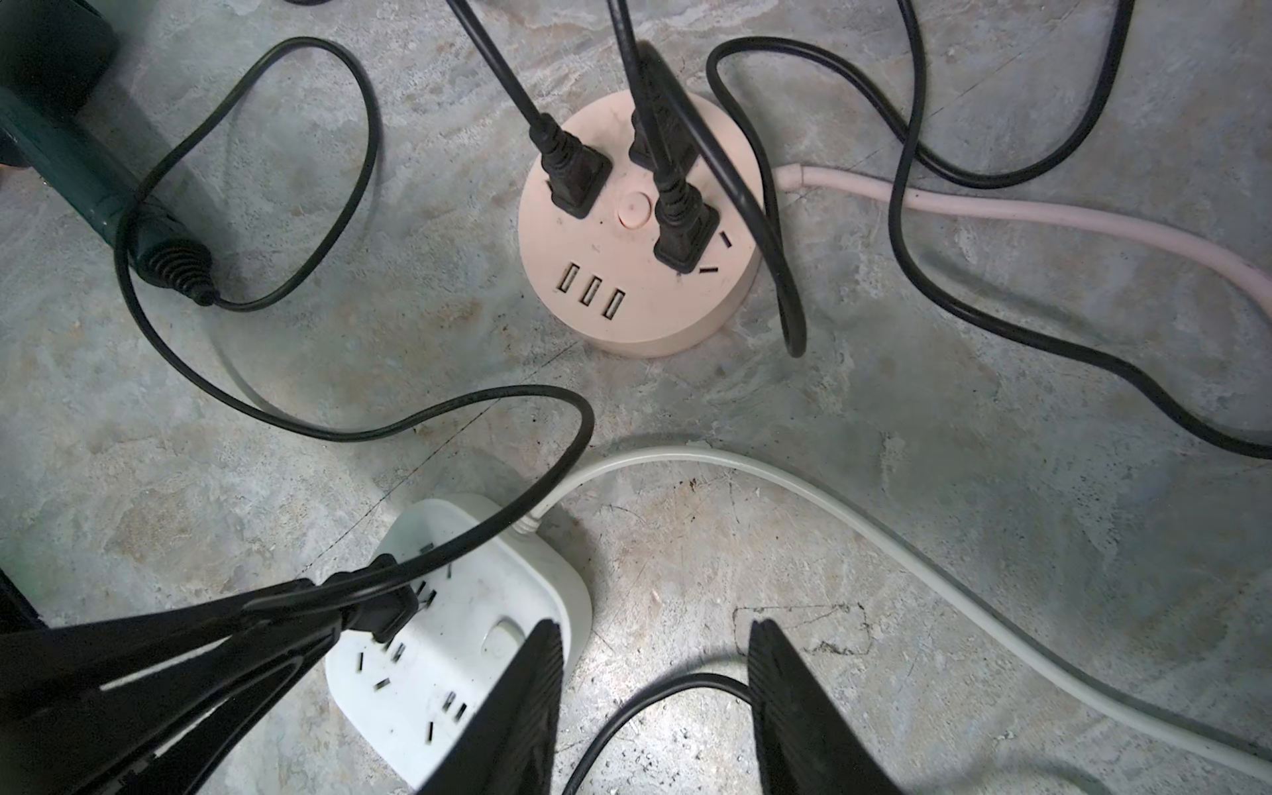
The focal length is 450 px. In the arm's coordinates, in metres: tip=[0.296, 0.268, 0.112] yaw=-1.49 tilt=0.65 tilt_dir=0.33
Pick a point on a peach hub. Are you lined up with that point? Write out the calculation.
Peach hub: at (640, 304)
Spot straight below the gripper: (692, 557)
Gap right in the image: about -0.018 m
Gap up in the image: about 0.099 m
Image right, in the arm's axes = (cos(yaw), sin(yaw)) = (cos(-1.49), sin(-1.49)) = (0.081, -0.997)
Image up, in the arm's axes = (-sin(yaw), cos(yaw)) = (0.997, 0.081)
Move = gap right * image right + gap up * image up = -0.018 * (0.081, -0.997) + 0.099 * (0.997, 0.081) = (0.097, 0.026) m
Target = tip + move = (0.296, 0.268) + (0.097, 0.026) = (0.393, 0.294) m
Length of the move = sqrt(0.097^2 + 0.026^2) = 0.100 m
Lined up (within 0.02 m)? 0.100 >= 0.02, so no
